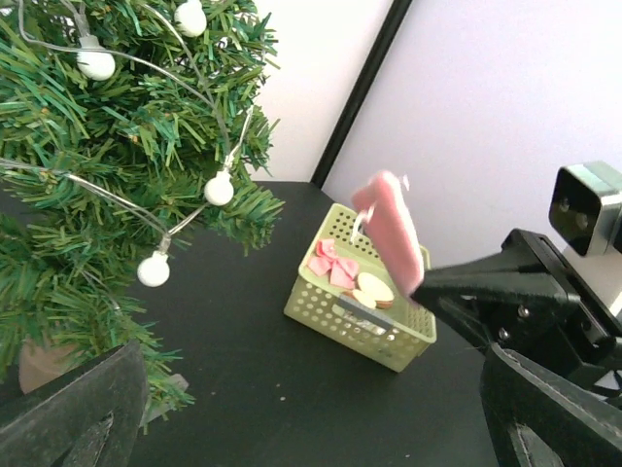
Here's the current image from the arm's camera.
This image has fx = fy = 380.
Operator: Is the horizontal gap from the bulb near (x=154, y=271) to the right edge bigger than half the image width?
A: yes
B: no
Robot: A: yes
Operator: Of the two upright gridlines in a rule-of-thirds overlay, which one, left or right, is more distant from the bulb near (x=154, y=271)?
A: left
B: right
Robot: B: right
